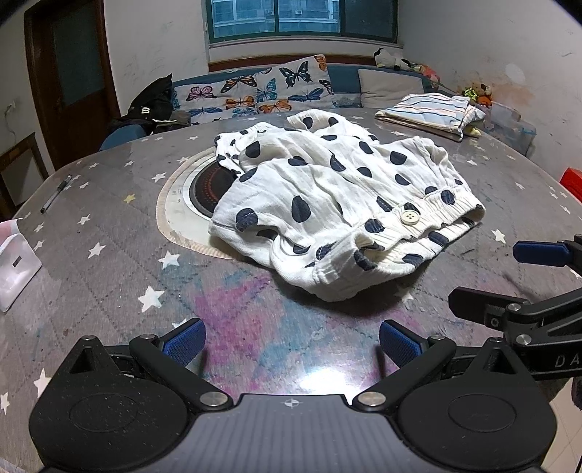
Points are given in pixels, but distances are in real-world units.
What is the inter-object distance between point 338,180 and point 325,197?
0.092ft

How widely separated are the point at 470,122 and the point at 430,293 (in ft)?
1.84

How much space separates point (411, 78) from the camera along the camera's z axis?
1798mm

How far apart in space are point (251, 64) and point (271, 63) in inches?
6.90

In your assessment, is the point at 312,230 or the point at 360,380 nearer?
the point at 360,380

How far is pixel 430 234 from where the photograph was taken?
229 mm

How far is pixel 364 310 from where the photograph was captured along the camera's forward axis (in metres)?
0.18

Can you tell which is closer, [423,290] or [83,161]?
[423,290]

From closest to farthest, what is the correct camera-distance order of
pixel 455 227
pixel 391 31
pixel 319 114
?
pixel 455 227, pixel 319 114, pixel 391 31

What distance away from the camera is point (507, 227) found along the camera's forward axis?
24.9 cm

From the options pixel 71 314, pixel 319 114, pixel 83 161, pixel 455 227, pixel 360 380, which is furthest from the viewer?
pixel 83 161

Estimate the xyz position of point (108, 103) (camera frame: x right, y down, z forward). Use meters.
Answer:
(-1.535, -1.263, 1.599)

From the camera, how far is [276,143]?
0.26 metres

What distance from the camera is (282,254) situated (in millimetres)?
209

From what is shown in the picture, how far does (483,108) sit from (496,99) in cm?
31.2

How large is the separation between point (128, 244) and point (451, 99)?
0.74 meters

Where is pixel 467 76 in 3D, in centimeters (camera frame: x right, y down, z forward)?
(150.6, -155.2, 160.2)

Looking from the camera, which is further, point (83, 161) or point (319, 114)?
point (83, 161)

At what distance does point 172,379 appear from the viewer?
68 millimetres

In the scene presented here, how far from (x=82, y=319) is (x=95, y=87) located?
2553mm

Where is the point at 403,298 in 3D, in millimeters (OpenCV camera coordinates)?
(82, 32, 189)

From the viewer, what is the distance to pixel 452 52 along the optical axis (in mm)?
1616

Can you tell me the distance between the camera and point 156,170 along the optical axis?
388 millimetres
